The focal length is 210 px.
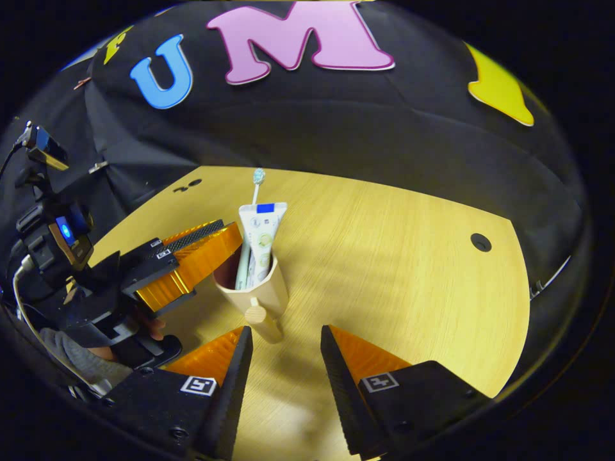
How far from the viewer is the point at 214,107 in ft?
1.443

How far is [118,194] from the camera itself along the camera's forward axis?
0.728 metres

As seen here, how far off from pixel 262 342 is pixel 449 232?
397mm

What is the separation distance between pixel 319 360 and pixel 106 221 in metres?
1.182

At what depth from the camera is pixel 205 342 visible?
22.4 cm

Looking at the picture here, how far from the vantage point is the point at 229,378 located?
0.235 feet

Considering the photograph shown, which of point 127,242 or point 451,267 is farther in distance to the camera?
point 127,242

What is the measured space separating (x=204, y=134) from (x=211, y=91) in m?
0.209

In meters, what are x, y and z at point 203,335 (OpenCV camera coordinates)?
(-0.146, 0.173, 0.233)

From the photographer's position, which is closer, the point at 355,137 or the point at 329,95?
the point at 329,95

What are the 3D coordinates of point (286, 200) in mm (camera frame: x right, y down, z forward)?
(-50, -83, 484)

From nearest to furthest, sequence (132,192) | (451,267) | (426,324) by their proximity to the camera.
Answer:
1. (426,324)
2. (451,267)
3. (132,192)

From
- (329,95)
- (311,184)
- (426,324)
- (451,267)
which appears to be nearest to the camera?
(426,324)

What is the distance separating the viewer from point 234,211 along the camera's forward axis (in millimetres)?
474

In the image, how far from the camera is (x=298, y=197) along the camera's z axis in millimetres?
484

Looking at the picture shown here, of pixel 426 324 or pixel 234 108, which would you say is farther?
pixel 234 108

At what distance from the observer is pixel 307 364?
0.199 meters

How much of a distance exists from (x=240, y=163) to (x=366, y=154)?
0.437 metres

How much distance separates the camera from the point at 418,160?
0.385 meters

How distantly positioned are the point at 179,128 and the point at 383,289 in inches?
32.00

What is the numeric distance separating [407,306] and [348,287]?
94 mm

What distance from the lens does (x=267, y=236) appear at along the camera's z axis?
181mm

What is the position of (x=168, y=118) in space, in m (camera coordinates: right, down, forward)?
(-0.484, -0.474, 0.509)
